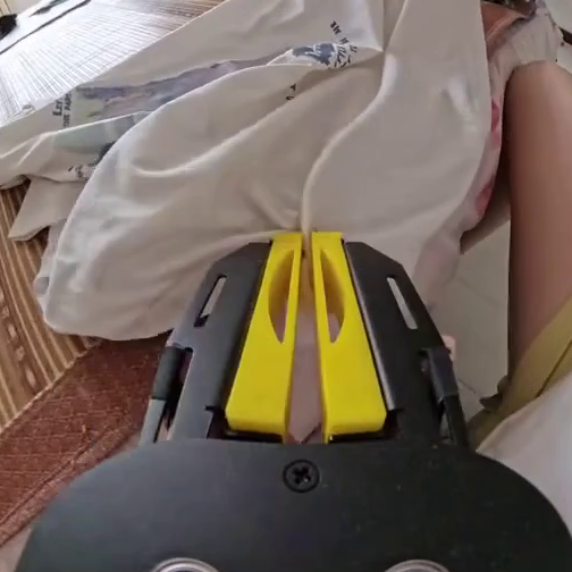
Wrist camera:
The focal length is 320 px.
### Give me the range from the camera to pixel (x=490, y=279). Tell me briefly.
Looks like 0.849 m.

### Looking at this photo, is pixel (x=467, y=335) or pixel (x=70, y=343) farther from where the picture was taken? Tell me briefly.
Pixel (x=467, y=335) is more distant.

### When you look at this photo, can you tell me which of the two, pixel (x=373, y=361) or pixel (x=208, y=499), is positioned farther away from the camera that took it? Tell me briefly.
Pixel (x=373, y=361), it's more distant.

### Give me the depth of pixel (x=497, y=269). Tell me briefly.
The camera is 0.858 m from pixel (x=497, y=269).

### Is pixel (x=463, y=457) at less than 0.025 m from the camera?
nope

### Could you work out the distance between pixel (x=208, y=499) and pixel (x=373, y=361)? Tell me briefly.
Looks like 0.050 m.

